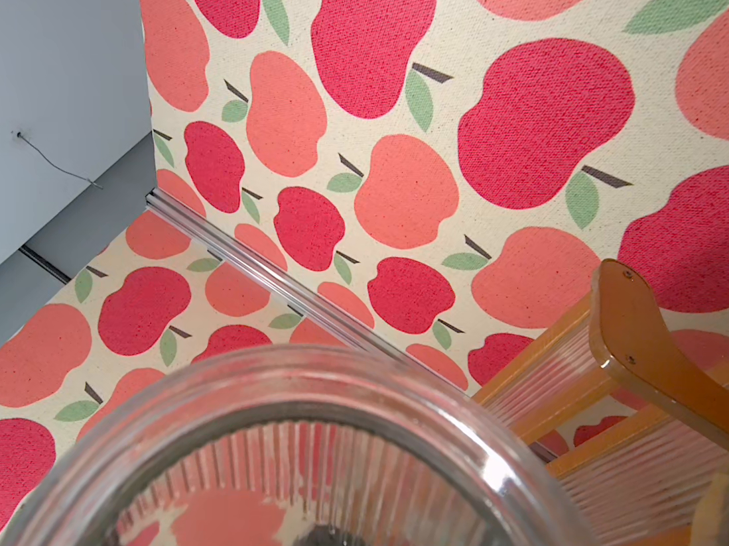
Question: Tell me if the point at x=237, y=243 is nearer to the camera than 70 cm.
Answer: No.

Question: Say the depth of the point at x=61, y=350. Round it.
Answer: 72 cm.

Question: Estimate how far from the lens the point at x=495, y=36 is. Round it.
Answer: 46 cm.

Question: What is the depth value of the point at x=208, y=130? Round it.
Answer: 74 cm.

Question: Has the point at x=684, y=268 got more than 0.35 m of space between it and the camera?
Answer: Yes.

